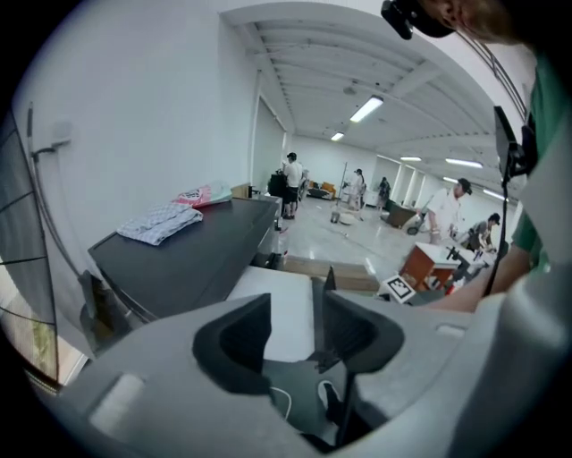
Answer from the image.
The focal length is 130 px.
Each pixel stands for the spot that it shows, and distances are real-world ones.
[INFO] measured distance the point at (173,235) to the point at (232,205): 0.3 meters
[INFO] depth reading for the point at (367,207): 5.4 meters
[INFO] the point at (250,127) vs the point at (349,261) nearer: the point at (250,127)
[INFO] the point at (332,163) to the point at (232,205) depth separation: 4.1 meters
